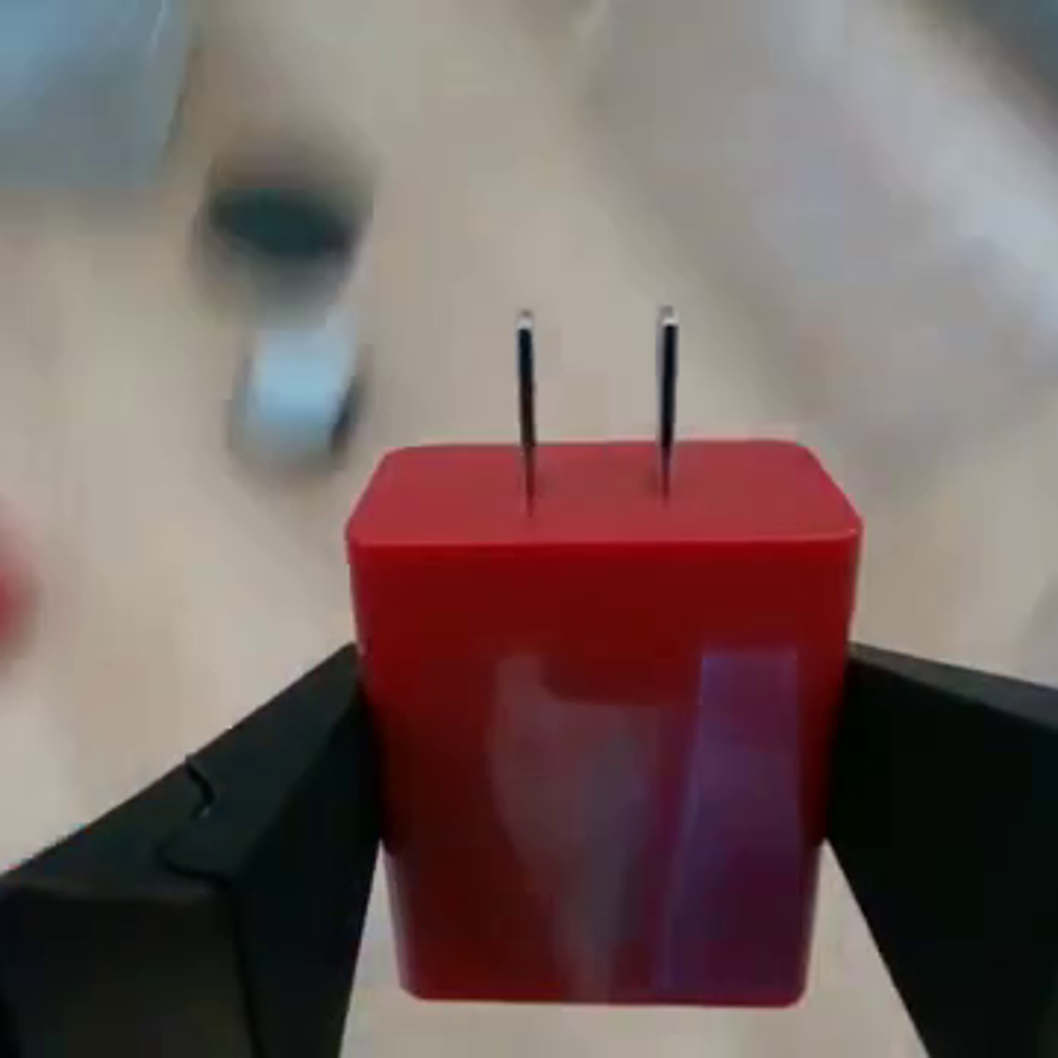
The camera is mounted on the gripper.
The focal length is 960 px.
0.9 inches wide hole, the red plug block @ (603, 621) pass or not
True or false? False.
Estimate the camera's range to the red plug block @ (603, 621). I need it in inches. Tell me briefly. The red plug block @ (603, 621) has a depth from the camera of 3.4 inches.
